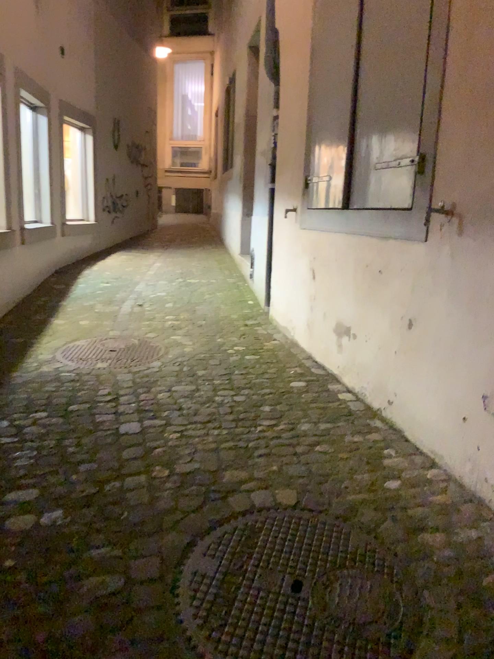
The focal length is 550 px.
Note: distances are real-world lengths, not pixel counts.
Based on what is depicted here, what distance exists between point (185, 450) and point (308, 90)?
2441 mm

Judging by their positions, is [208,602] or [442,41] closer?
[208,602]

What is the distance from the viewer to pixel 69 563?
1697mm

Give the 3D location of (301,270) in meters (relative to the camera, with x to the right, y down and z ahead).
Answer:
(0.38, -0.36, 3.79)

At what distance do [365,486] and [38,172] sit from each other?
13.4ft

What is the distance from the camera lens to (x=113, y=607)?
1.55 meters

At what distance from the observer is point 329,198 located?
10.6 feet

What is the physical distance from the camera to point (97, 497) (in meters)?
2.03

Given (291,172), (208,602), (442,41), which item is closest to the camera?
(208,602)

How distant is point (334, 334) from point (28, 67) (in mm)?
3526

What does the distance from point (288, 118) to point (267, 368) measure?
1846mm

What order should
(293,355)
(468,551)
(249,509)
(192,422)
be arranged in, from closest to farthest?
(468,551)
(249,509)
(192,422)
(293,355)

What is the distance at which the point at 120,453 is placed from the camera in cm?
233

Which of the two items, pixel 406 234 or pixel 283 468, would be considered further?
pixel 406 234

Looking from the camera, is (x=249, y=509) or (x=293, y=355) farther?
(x=293, y=355)

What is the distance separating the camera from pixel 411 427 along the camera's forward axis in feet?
8.26

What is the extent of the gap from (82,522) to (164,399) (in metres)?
1.03

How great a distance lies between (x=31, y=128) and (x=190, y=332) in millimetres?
2326

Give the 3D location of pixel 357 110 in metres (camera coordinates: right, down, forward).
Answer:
(0.59, -1.11, 2.87)

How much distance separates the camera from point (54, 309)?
4.48m

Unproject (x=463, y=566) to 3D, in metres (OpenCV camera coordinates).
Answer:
(0.69, 0.77, 1.73)

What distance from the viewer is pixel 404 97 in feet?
8.02

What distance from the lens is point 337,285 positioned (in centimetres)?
320
